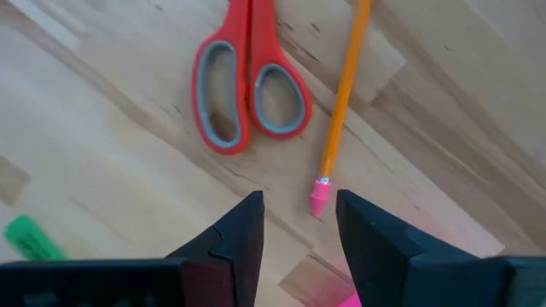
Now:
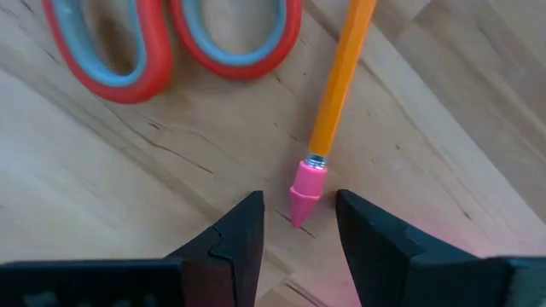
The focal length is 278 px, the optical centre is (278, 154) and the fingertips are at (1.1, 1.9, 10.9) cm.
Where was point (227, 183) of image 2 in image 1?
[276, 195]
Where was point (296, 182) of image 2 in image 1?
[314, 191]
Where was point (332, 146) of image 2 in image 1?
[332, 170]
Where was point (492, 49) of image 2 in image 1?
[413, 115]
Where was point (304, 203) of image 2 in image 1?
[319, 203]
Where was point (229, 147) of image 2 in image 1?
[277, 174]
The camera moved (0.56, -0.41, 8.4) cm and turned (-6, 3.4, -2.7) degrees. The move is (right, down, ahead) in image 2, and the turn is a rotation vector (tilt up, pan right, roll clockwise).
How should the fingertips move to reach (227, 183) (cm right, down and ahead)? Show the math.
In image 1: (276, 195)
Lens distortion: small
With the camera's turn undone = (276, 195) rotated by (6, -3.4, 2.7) degrees = (258, 165)
Disparity in x = 258 - 227 = 31 px
Pixels from centre = 258 - 278 = -20 px
Depth = (focal length × move right - pixels from centre × move ahead) / disparity = (278 × 0.56 - (-20) × 8.4) / 31 = (155.68 - (-168)) / 31 = 323.68 / 31 = 10.4 cm
Right of the camera = (x - centre x) × depth / focal length = (227 - 278) × 10.4 / 278 = -1.9 cm
Down from the camera = (y - centre y) × depth / focal length = (183 - 154) × 10.4 / 278 = 1.1 cm
Offset = (right, down, depth) - fingertips = (-1.9, 1.1, 10.4) - (1.1, 1.9, 10.9) = (-3.0, -0.8, -0.5) cm
If I closed now, would that point be between the fingertips? maybe
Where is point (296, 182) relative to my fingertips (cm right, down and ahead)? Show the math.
In image 1: (314, 191)
Lens distortion: small
With the camera's turn undone = (314, 191) rotated by (6, -3.4, 2.7) degrees = (296, 163)
Disparity in y = 163 - 182 = -19 px
Pixels from centre = 163 - 154 = 9 px
Depth = (focal length × move down - pixels from centre × move ahead) / disparity = (278 × (-0.41) - 9 × 8.4) / (-19) = (-113.98 - 75.6) / (-19) = -189.58 / (-19) = 10.0 cm
Right of the camera = (x - centre x) × depth / focal length = (296 - 278) × 10.0 / 278 = 0.6 cm
Down from the camera = (y - centre y) × depth / focal length = (182 - 154) × 10.0 / 278 = 1.0 cm
Offset = (right, down, depth) - fingertips = (0.6, 1.0, 10.0) - (1.1, 1.9, 10.9) = (-0.5, -0.9, -0.9) cm
If I closed now, would that point be between the fingertips? maybe
